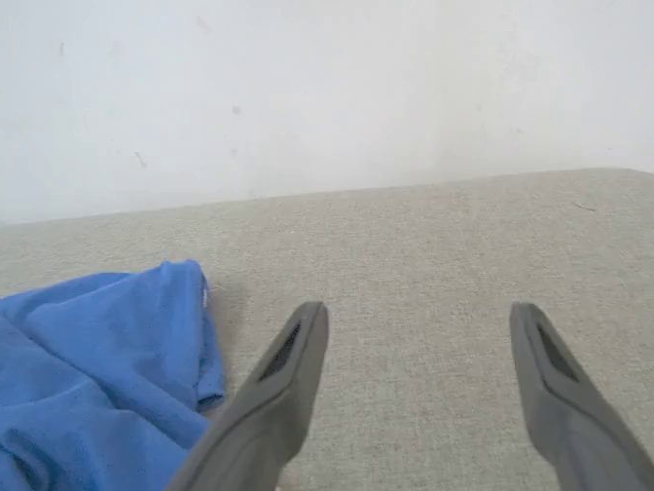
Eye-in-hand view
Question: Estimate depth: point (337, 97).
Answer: 0.530 m.

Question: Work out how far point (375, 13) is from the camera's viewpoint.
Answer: 0.473 m.

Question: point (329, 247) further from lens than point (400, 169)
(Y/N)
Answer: N.

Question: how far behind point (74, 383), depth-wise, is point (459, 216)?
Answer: 0.154 m.

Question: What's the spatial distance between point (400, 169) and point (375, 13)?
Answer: 0.176 m.

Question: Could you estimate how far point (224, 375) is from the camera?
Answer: 0.280 m.

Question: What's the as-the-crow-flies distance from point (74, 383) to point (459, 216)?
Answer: 0.281 m.

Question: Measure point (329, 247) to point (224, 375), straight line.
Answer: 0.129 m.

